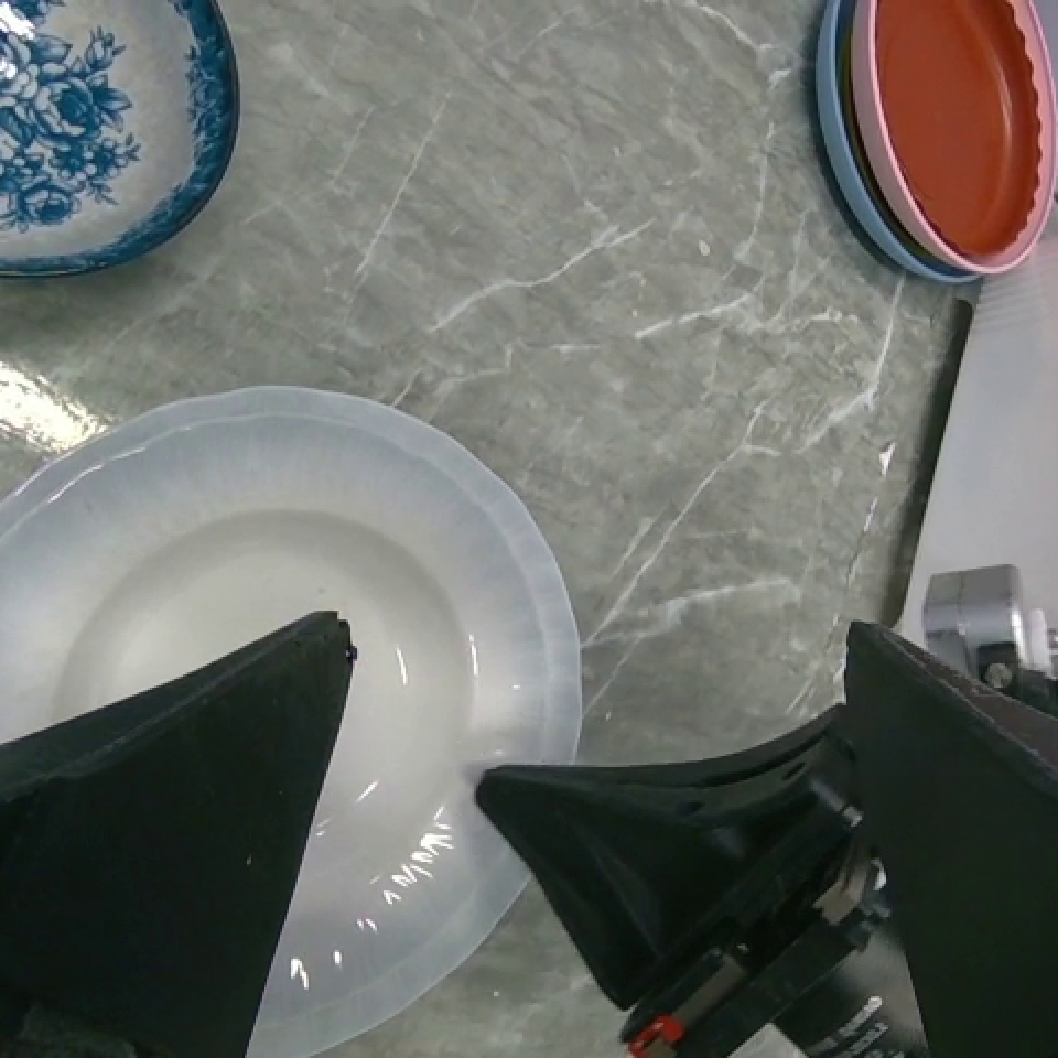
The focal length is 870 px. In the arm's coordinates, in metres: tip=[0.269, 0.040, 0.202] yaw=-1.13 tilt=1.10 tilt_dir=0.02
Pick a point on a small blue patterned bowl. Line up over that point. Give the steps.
Small blue patterned bowl: pixel (82, 115)
Spot straight below the gripper: (271, 612)
Error right in the picture ≈ -0.065 m
Error up in the picture ≈ 0.150 m
Picture right, in the arm's axes = (cos(yaw), sin(yaw)) = (cos(-1.13), sin(-1.13)) = (0.427, -0.904)
Picture up, in the arm's axes = (-sin(yaw), cos(yaw)) = (0.904, 0.427)
Move = error right × picture right + error up × picture up = -0.065 × (0.427, -0.904) + 0.150 × (0.904, 0.427) = (0.108, 0.123) m
Target = tip + move = (0.269, 0.040) + (0.108, 0.123) = (0.377, 0.163) m
Distance to move = √(0.108² + 0.123²) = 0.164 m
Lined up before the move (within 0.02 m)? 0.164 ≥ 0.02, so no
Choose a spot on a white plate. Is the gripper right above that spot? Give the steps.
White plate: pixel (228, 516)
Spot straight below the gripper: (271, 612)
Error right in the picture ≈ -0.024 m
Error up in the picture ≈ 0.029 m
Picture right, in the arm's axes = (cos(yaw), sin(yaw)) = (cos(-1.13), sin(-1.13)) = (0.427, -0.904)
Picture up, in the arm's axes = (-sin(yaw), cos(yaw)) = (0.904, 0.427)
Move = error right × picture right + error up × picture up = -0.024 × (0.427, -0.904) + 0.029 × (0.904, 0.427) = (0.016, 0.034) m
Target = tip + move = (0.269, 0.040) + (0.016, 0.034) = (0.285, 0.074) m
Distance to move = √(0.016² + 0.034²) = 0.038 m
Lined up (within 0.02 m)? 0.038 ≥ 0.02, so no
